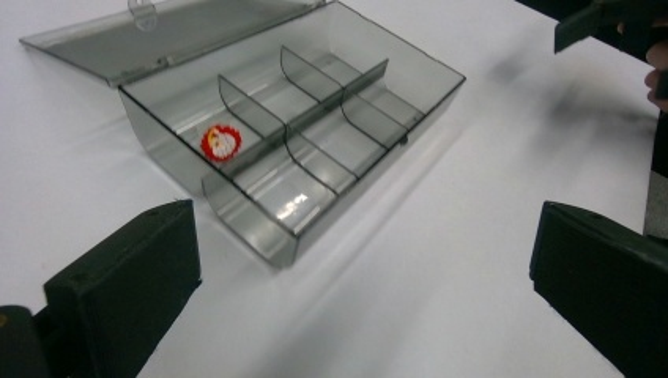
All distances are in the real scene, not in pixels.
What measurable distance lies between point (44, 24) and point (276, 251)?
0.253m

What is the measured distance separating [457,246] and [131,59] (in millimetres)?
259

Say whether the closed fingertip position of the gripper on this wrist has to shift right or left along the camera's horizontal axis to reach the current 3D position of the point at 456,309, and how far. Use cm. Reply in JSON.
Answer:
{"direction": "right", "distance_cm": 5.7}

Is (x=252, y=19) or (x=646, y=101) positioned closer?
(x=252, y=19)

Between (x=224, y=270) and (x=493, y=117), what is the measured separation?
255 millimetres

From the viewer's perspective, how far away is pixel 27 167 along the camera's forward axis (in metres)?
0.182

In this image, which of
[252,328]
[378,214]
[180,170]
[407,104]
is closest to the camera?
[252,328]

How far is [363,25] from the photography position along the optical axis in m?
0.267

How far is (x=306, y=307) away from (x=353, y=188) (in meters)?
0.064

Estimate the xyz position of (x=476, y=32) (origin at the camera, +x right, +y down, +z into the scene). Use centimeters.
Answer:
(16.3, -18.0, 38.8)

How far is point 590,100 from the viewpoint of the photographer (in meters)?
0.354

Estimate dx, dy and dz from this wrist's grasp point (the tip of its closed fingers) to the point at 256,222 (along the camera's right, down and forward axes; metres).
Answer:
(-0.045, 0.008, 0.041)

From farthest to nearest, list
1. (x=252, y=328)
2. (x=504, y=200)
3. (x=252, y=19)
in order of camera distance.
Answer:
(x=252, y=19) > (x=504, y=200) > (x=252, y=328)

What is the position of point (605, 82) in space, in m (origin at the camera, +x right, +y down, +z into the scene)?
(0.307, -0.120, 0.383)

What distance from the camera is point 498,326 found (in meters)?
0.185

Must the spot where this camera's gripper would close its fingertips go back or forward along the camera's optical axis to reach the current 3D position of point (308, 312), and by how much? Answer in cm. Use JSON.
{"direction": "forward", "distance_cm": 5.5}

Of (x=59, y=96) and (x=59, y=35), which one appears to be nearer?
(x=59, y=96)

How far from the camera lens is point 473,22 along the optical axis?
1.315ft

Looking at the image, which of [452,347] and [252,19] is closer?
[452,347]

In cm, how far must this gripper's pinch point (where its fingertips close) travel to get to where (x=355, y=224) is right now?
9.2

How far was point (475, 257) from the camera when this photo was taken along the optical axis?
0.683ft

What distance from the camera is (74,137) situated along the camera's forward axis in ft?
0.650

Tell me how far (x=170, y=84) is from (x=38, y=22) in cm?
14.5

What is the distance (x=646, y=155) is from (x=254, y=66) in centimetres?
35.8

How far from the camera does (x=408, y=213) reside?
0.217 m

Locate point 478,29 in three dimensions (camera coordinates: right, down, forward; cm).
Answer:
(16.7, -18.6, 39.4)

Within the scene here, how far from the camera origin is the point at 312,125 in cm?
23.8
